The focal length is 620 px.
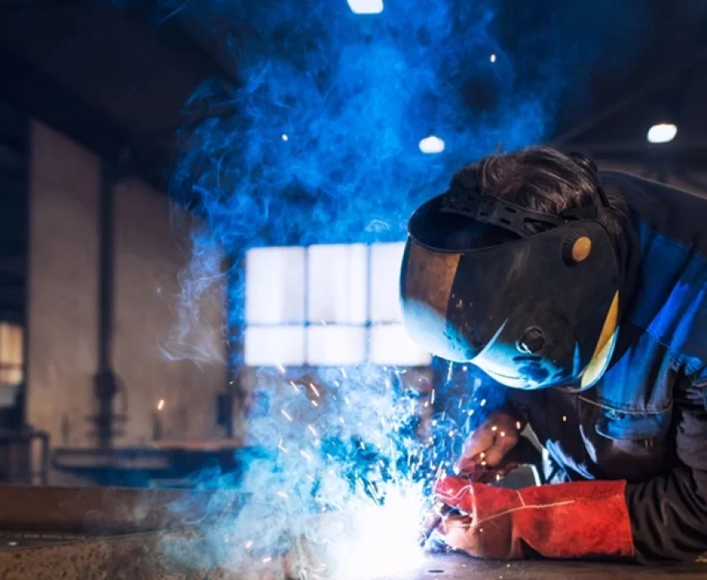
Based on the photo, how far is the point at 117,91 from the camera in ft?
17.8

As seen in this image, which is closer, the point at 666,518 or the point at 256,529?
the point at 666,518

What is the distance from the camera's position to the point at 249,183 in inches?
199

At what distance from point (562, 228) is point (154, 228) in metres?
6.50

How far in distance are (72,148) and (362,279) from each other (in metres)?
3.20

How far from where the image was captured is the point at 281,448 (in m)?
2.13

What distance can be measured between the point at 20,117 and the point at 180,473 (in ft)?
12.4

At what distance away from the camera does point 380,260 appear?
18.6 ft

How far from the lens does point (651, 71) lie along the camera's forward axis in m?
4.63

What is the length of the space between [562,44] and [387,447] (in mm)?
3272

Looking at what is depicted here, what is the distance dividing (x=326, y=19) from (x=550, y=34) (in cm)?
142

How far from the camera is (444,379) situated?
2.49 metres

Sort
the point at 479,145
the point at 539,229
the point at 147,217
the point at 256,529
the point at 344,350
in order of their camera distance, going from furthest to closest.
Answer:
the point at 147,217 > the point at 344,350 > the point at 479,145 > the point at 256,529 > the point at 539,229

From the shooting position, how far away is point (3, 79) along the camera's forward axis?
547 centimetres

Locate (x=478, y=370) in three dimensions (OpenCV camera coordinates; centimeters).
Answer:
(35, 22, 174)

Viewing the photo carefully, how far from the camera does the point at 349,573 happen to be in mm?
1292

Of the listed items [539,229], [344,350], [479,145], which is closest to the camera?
[539,229]

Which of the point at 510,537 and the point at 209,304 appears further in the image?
the point at 209,304

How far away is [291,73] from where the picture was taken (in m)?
3.97

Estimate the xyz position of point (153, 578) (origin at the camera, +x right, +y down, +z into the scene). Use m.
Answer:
(-0.41, 0.59, 1.28)

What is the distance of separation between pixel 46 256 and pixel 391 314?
3.33 meters

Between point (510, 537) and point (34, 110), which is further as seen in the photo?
point (34, 110)

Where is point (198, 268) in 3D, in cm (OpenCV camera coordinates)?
(-198, -27, 794)
